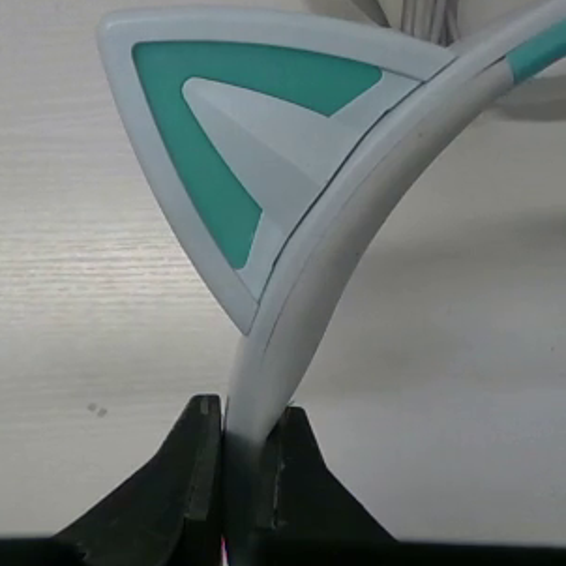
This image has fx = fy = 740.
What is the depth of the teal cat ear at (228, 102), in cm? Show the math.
Actual size ~ 4.0 cm
Edges: (112, 15), (329, 179)
Apparent size = sqrt((329 - 112)**2 + (179 - 15)**2) = 272 px
Distance = focal length * actual size / apparent size = 740 * 4.0 / 272 = 10.9 cm
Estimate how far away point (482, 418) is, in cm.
34.0
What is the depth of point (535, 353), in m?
0.34
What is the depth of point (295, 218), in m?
0.11
